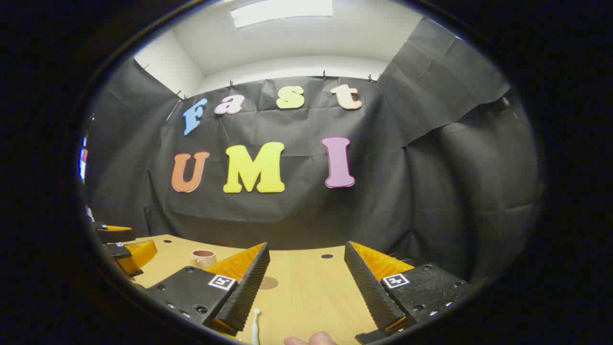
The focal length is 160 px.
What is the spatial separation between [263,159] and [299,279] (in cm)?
71.7

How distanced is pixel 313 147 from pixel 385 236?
0.700 meters

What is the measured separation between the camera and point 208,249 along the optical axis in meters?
0.614

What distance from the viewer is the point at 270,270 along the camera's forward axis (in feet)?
1.567

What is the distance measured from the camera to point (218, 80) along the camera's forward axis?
43.58 inches

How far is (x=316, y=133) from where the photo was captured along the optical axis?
0.903 metres

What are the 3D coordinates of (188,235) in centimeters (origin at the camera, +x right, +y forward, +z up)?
(-76.7, 68.0, -42.5)

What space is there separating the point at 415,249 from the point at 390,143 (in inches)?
29.08

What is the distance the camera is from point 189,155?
854 millimetres

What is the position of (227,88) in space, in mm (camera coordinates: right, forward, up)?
(-755, 1045, 931)

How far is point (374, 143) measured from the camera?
862 millimetres

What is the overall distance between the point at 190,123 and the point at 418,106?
1.710 metres

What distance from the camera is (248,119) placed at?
0.945m

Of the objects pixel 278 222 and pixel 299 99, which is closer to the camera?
pixel 278 222

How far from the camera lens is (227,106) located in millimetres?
985

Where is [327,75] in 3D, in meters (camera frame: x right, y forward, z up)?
(0.174, 1.114, 1.068)

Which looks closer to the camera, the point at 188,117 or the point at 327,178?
the point at 327,178

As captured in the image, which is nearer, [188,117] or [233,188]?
[233,188]

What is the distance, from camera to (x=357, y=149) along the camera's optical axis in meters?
0.846

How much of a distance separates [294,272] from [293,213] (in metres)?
0.362

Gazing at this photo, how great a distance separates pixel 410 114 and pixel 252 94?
3.890 feet
